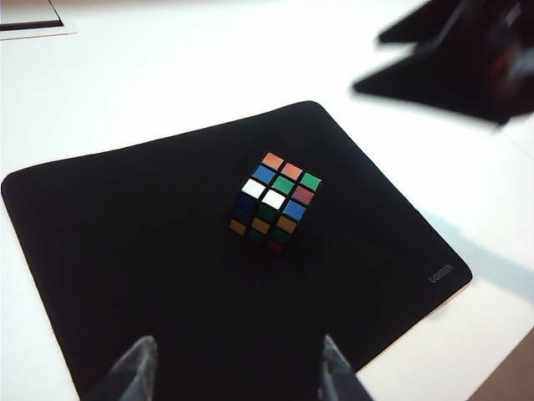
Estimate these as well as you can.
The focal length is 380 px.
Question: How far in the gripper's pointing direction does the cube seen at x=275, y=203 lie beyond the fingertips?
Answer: 8.2 in.

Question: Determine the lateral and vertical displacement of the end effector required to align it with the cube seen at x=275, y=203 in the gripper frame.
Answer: Right 0.3 in, down 2.9 in.

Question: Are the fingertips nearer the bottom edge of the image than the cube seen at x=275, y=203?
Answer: Yes.

